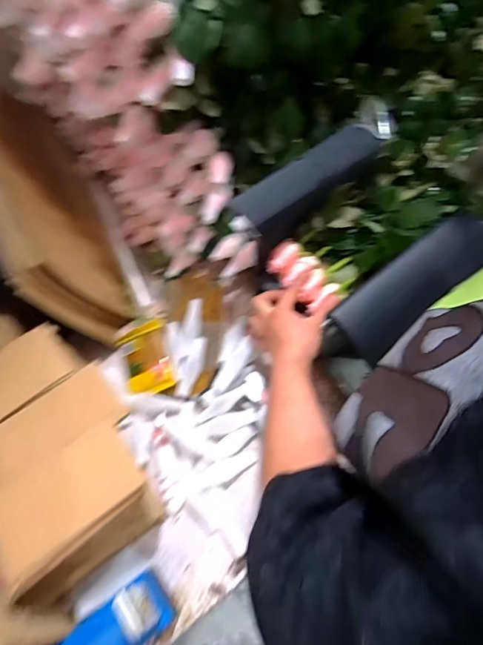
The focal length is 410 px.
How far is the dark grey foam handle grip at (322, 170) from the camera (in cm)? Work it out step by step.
Edges: (250, 225), (394, 123)
Physical size ≈ 23.5 cm
Size in pixels = √((394 − 250)² + (225 − 123)²) = 176 px
Distance from the camera = focal length × physical size / size in pixels = 410 × 23.5 / 176 = 54.7 cm
